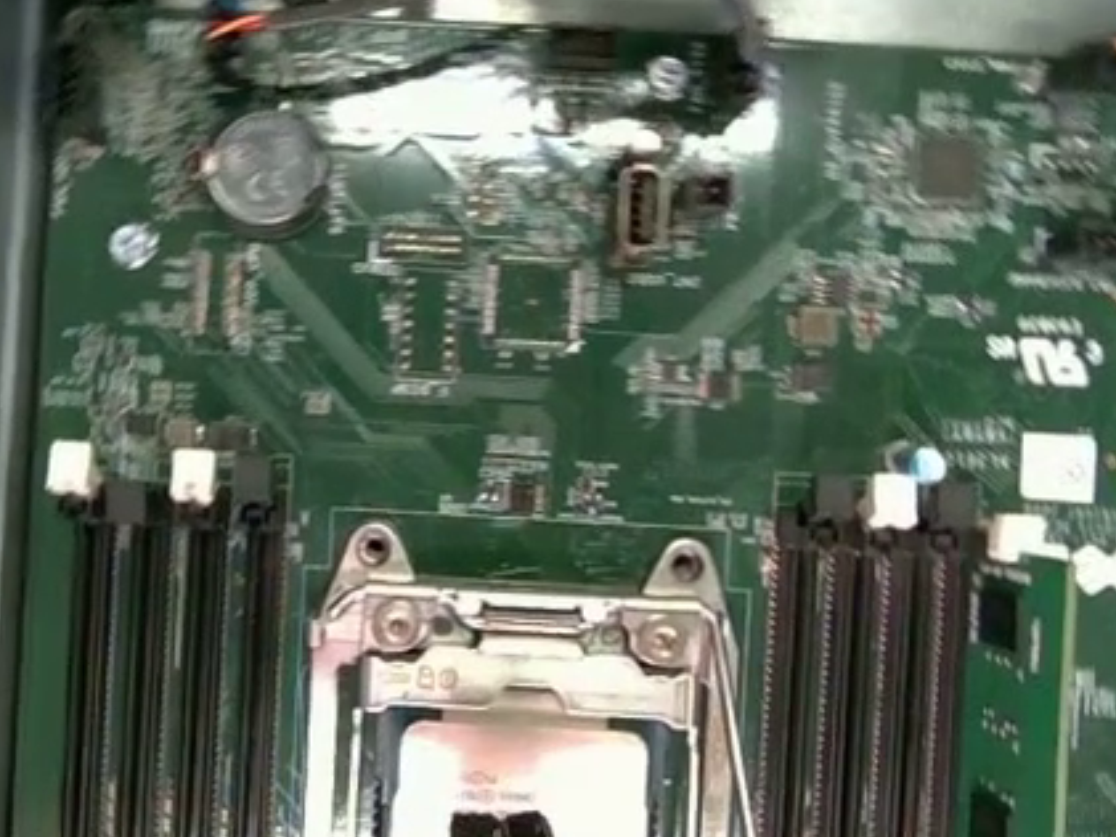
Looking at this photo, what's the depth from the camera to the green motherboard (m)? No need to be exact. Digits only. 0.19
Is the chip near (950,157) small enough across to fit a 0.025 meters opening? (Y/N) Y.
